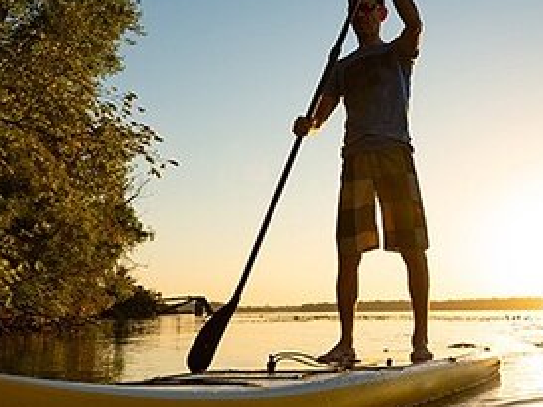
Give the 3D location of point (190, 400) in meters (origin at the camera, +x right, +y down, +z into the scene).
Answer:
(-0.39, 0.98, 4.41)

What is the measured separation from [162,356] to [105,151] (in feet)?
18.1

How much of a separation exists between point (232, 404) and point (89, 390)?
3.21ft

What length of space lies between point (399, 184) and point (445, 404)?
2008 mm

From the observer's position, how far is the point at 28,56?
66.2ft

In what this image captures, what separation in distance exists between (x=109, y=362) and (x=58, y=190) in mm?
6606

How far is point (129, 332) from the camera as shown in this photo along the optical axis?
30.5m

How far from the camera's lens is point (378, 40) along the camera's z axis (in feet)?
26.6

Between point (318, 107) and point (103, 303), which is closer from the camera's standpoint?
point (318, 107)

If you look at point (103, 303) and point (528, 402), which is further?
point (103, 303)

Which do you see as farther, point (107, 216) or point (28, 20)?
point (107, 216)

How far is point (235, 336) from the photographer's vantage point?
24244mm

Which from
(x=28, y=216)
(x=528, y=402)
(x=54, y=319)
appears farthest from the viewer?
(x=54, y=319)

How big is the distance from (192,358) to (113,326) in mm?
34240

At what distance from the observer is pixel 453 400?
25.8 feet

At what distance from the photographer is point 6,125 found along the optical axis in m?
17.5

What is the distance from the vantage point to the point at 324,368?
6578mm

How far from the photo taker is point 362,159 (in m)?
7.85

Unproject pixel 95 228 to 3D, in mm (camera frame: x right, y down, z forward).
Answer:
(-4976, 720, 25919)

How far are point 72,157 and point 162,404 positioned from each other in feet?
52.5

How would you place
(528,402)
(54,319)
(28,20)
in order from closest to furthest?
(528,402) → (28,20) → (54,319)

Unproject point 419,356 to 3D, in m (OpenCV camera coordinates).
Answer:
(1.39, 1.44, 7.98)

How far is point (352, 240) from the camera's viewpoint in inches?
305
